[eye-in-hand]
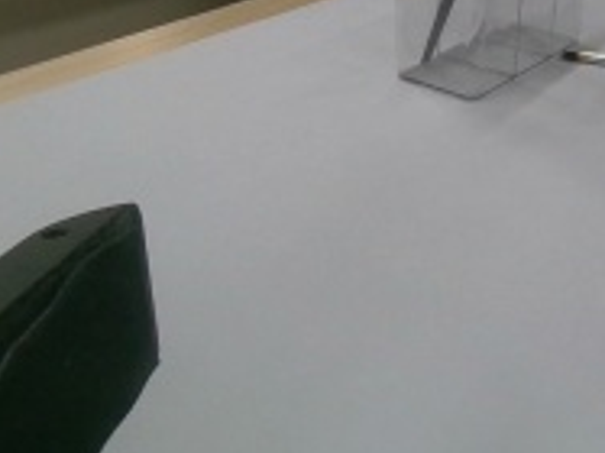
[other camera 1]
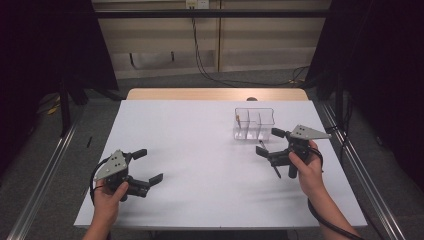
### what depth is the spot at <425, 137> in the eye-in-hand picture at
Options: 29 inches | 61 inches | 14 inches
14 inches

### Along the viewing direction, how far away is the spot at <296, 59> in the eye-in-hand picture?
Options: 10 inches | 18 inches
18 inches

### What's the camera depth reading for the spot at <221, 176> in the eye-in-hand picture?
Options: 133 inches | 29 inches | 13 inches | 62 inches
13 inches

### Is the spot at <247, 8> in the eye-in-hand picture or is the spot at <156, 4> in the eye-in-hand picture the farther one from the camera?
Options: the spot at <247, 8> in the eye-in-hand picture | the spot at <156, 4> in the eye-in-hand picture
the spot at <156, 4> in the eye-in-hand picture

